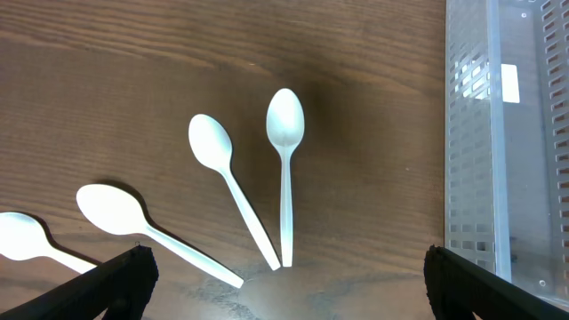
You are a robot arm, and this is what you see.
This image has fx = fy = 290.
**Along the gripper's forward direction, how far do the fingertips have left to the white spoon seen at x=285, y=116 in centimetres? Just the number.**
20.5

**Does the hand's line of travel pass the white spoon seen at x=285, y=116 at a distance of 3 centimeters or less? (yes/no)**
Yes.

